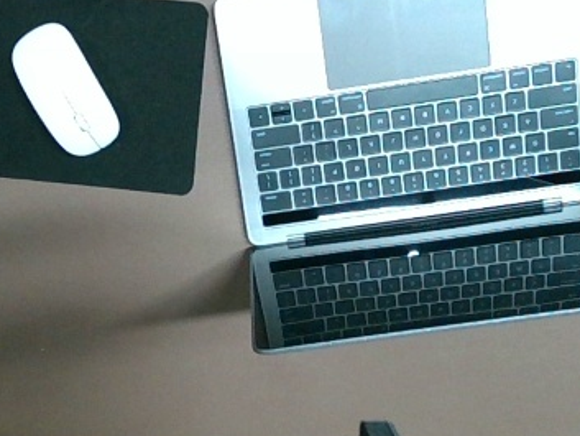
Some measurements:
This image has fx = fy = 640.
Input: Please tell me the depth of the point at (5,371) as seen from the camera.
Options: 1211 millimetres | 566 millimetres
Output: 566 millimetres
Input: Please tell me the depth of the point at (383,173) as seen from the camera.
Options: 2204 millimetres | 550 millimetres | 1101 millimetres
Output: 550 millimetres
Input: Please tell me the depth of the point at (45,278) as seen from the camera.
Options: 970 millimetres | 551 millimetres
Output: 551 millimetres
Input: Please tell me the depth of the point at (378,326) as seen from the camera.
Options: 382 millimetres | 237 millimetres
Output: 382 millimetres
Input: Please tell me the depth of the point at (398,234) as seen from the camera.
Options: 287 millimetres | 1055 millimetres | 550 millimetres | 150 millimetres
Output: 550 millimetres
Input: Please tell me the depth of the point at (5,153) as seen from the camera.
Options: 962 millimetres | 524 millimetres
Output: 524 millimetres
